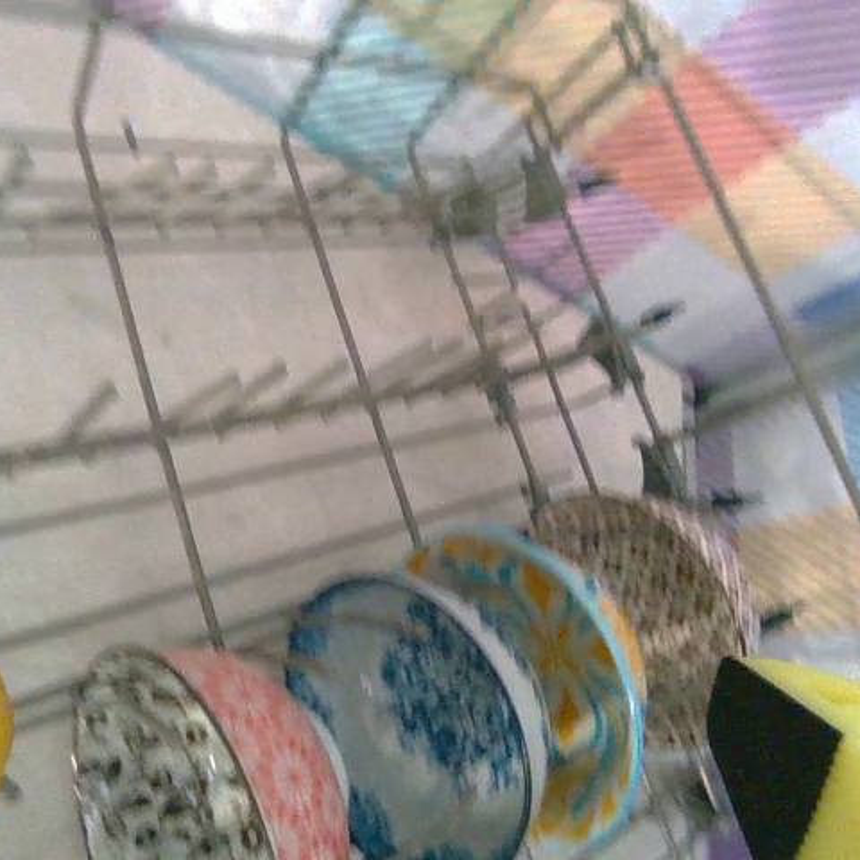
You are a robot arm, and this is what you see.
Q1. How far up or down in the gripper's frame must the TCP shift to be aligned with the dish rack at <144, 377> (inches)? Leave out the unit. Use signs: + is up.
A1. -1.8

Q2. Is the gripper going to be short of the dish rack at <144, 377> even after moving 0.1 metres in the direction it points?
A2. Yes.

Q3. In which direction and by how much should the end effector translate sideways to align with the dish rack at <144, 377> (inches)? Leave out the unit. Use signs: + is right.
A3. -3.7

